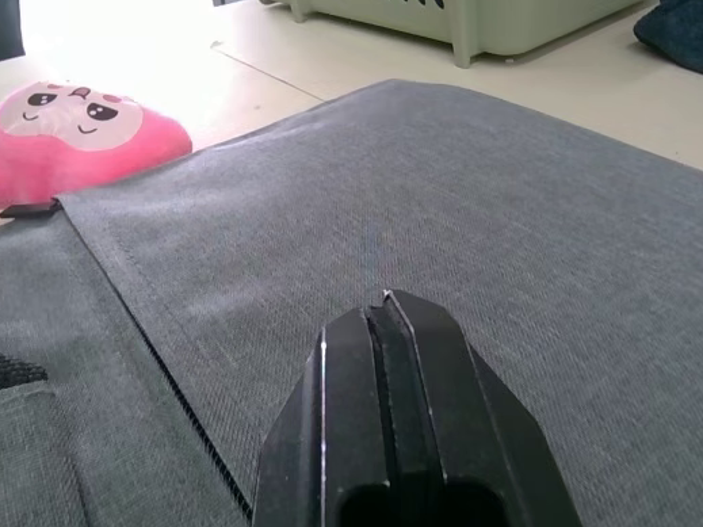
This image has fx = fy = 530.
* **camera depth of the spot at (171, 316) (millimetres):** 121
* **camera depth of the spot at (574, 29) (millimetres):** 421
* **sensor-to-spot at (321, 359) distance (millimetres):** 70
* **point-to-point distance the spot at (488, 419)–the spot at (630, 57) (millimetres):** 422
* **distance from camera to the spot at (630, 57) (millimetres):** 400
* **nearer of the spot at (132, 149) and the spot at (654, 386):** spot at (654, 386)
